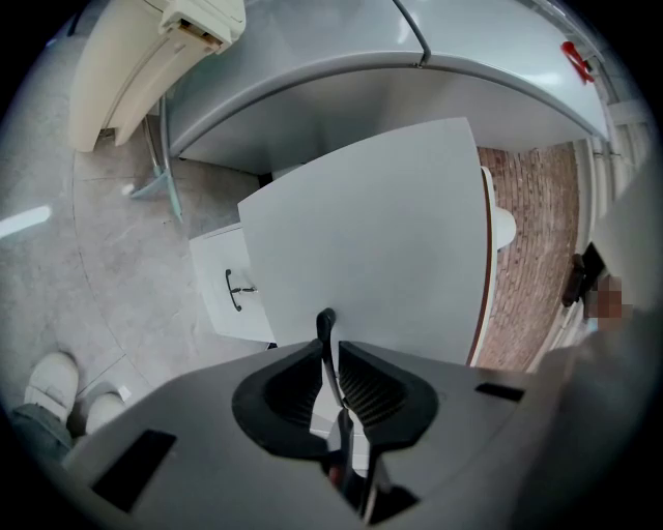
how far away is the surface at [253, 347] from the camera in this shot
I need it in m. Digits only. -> 0.599
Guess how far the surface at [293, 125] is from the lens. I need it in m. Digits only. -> 0.370
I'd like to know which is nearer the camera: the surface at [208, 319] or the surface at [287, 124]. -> surface at [287, 124]
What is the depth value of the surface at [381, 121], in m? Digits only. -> 0.395
